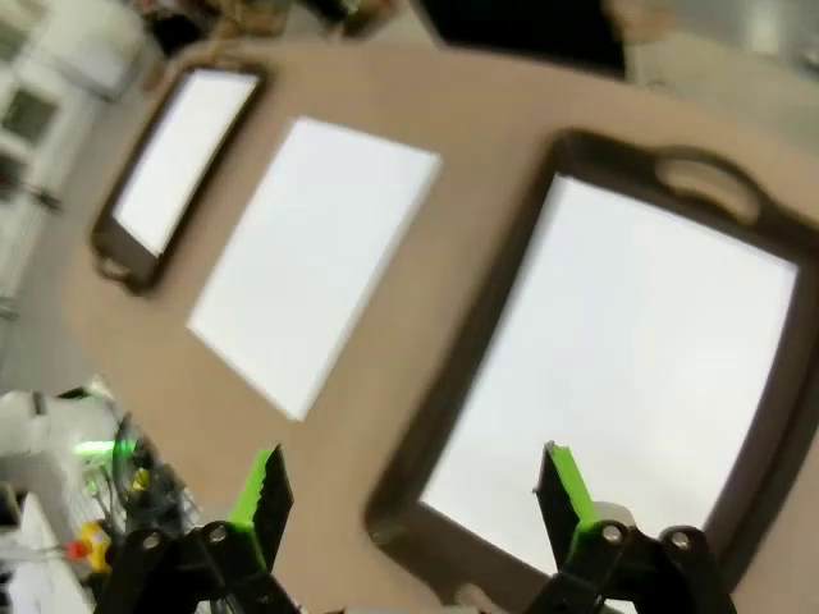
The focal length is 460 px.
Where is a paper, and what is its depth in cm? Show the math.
Position in the image: (325, 220)
Endpoints: (242, 375), (371, 136)
Span in pixels = sqrt((371 - 242)^2 + (375 - 136)^2) = 272 px
Real span: about 29.6 cm
Distance from the camera = focal length * real span / span in pixels = 460 * 29.6 / 272 = 50.1 cm
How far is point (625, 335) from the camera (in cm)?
32.8
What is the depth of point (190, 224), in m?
0.58
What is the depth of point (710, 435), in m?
0.28
